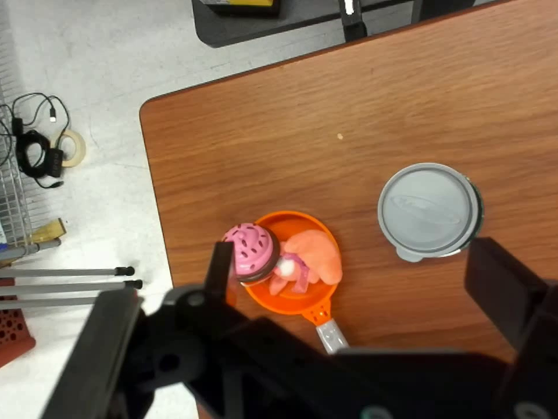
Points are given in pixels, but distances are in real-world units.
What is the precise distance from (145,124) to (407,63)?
0.810 feet

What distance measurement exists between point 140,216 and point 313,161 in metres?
1.00

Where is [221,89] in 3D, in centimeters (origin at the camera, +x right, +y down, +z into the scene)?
(-5.3, -11.1, 39.3)

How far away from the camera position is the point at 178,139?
1.336 feet

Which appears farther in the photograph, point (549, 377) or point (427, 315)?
point (427, 315)

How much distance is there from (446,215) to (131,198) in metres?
1.12

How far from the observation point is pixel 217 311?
108 mm

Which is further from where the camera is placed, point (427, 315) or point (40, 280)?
point (40, 280)

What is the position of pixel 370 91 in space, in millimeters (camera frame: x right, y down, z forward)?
(77, -100, 360)

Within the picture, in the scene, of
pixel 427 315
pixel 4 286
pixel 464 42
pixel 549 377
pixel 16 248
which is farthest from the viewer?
pixel 16 248

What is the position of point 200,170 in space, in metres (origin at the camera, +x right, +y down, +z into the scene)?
(-0.074, -0.037, 0.404)

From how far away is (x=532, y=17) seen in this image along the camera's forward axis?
0.33 m

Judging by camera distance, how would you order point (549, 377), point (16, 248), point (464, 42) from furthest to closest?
point (16, 248) → point (464, 42) → point (549, 377)

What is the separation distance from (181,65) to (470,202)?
3.541ft

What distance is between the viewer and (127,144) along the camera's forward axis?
1266 millimetres

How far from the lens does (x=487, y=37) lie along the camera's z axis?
0.33 metres

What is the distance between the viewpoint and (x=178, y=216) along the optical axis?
0.41 meters

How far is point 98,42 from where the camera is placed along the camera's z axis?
1267 mm

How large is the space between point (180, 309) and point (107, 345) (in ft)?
0.07

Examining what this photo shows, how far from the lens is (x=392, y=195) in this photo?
30.7 cm

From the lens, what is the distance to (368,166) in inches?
14.36

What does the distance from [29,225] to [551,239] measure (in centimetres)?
132.1

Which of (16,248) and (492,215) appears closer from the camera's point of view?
(492,215)
